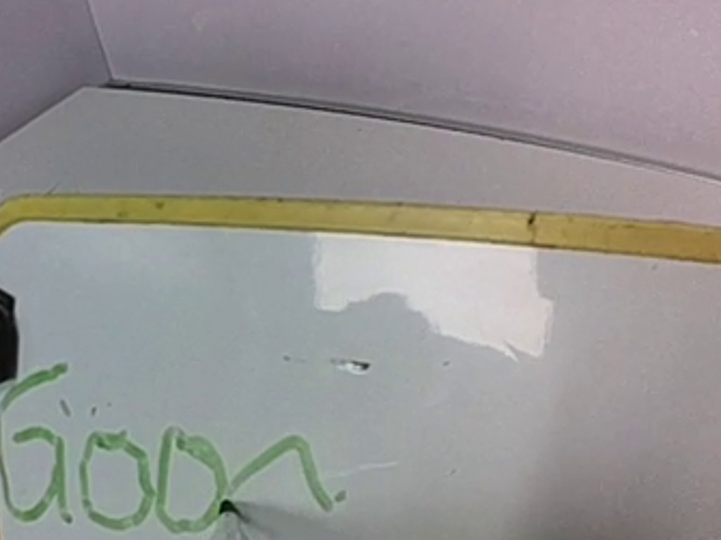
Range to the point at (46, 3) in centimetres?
From the viewpoint of this photo, the point at (46, 3) is 73 centimeters away.
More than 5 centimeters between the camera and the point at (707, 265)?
Yep.
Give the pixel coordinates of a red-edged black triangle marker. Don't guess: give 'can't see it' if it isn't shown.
can't see it
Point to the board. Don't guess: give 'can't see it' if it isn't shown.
(590, 513)
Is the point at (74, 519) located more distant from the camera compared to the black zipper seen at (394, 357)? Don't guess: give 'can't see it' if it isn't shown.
can't see it
